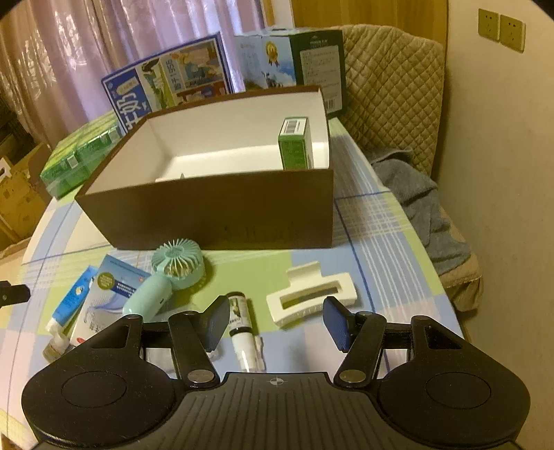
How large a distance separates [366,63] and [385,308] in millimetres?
617

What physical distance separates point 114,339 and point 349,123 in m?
0.728

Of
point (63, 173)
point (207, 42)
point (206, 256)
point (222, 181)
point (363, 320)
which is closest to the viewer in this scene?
point (363, 320)

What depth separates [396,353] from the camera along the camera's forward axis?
0.650 ft

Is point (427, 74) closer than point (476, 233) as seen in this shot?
Yes

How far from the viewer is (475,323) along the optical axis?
70.8 centimetres

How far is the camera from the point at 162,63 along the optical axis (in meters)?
0.408

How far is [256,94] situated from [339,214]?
9.71 inches

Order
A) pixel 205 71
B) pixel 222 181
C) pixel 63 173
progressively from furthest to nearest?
pixel 63 173, pixel 205 71, pixel 222 181

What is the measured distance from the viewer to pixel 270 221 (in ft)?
0.918

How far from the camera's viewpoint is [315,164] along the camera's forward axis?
41.7cm

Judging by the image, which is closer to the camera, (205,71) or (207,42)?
(207,42)

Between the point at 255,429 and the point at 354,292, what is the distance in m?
0.215

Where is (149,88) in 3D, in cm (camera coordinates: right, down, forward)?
(-27.8, -33.1, 44.6)

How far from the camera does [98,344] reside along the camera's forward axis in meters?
0.065

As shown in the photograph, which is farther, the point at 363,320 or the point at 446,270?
the point at 446,270

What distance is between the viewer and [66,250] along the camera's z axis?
0.390m

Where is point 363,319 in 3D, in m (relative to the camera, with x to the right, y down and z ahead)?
(0.033, 0.031, 0.093)

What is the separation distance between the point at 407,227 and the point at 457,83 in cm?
67.1

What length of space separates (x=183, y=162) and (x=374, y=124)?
1.757ft

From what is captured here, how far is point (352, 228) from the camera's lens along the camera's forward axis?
32.3cm

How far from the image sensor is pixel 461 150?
2.177ft

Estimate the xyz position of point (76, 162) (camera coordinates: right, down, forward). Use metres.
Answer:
(-0.505, -0.196, 0.487)
